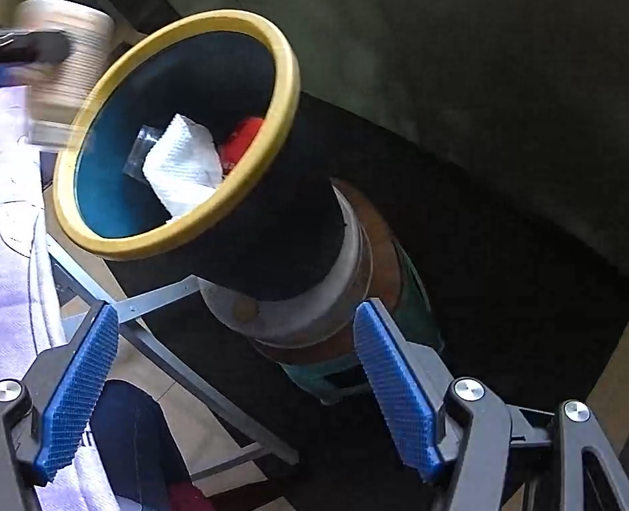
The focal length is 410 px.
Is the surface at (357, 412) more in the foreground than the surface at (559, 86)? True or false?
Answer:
False.
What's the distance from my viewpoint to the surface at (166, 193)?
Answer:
The depth is 31.3 cm.
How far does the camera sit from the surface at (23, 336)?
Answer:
Maybe 20.9 cm.
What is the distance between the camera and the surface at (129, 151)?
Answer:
The depth is 37.2 cm.
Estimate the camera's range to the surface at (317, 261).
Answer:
That's 44.2 cm.
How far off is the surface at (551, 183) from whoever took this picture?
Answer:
Estimated at 62.3 cm.
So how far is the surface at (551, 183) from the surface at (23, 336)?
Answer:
They're about 74.4 cm apart.
